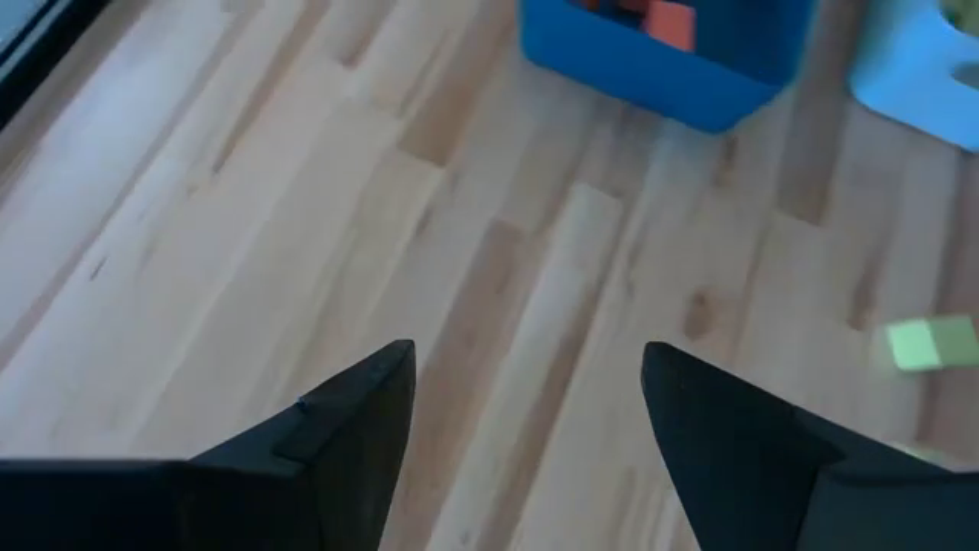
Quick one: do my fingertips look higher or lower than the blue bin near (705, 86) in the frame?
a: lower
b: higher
a
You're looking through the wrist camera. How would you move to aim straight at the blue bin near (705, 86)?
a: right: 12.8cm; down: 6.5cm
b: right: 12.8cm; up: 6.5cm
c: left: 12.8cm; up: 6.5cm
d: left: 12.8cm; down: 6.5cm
b
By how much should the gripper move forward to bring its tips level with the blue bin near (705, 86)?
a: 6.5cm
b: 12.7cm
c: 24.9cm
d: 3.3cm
c
